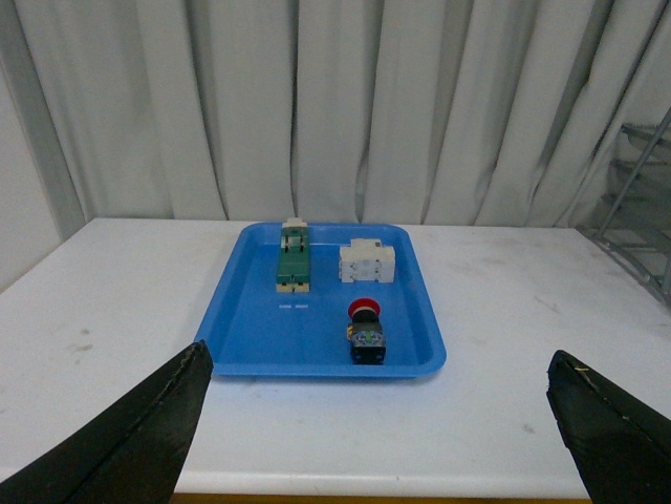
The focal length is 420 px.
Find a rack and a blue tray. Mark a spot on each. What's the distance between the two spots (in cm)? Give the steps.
Rack: at (634, 231), depth ~ 65.1 cm
Blue tray: at (259, 331), depth ~ 49.5 cm
Offset across the image ~ 57.4 cm
Depth offset = 65.1 - 49.5 = 15.6 cm
Straight-line distance = sqrt(offset across the image**2 + depth offset**2) = sqrt(57.4**2 + 15.6**2) = 59.5 cm
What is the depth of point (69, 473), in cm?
6.1
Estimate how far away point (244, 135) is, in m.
0.65
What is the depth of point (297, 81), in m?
0.60
